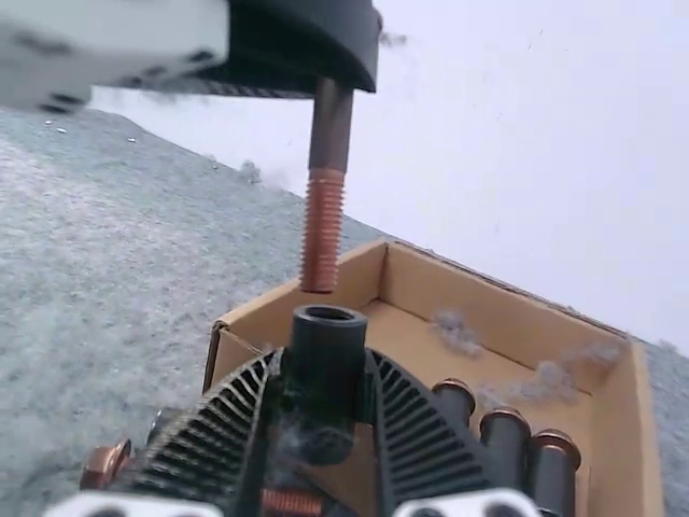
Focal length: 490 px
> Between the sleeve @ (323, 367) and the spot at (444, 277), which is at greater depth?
spot at (444, 277)
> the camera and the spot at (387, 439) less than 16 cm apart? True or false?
True.
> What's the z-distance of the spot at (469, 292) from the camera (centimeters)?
29.6
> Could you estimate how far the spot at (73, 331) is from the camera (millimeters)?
234
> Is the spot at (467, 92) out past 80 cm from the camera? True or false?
False.
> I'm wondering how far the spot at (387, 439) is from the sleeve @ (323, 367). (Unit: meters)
0.027
